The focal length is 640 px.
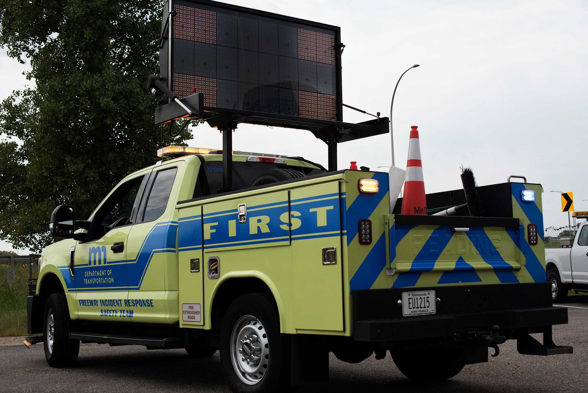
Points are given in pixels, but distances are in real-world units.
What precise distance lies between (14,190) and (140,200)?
2415cm

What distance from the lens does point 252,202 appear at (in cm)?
516

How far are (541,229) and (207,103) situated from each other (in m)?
3.63

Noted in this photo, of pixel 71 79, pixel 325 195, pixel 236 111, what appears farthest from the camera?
pixel 71 79

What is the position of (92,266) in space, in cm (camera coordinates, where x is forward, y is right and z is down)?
(742, -233, 80)

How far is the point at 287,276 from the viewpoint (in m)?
4.75

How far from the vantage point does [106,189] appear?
21875mm

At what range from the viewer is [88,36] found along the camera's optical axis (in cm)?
2114

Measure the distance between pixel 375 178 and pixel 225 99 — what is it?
9.99 ft

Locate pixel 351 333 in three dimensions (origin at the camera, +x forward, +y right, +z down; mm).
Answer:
(4273, 382, 912)

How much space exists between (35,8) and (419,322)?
22.1 m

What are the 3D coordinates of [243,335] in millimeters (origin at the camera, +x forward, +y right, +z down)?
(5215, -413, 1128)

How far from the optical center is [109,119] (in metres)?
20.9

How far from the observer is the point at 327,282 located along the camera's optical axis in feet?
14.5

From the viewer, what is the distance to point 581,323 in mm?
11383

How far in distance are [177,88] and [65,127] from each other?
1576 cm

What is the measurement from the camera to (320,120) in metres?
7.51

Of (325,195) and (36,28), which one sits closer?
(325,195)

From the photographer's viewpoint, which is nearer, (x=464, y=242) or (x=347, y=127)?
(x=464, y=242)

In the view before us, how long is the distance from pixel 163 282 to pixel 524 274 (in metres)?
3.29

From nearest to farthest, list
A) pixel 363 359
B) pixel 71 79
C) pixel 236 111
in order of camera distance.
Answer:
pixel 363 359 → pixel 236 111 → pixel 71 79

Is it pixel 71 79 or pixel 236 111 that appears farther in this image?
pixel 71 79

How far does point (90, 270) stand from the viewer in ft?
24.5
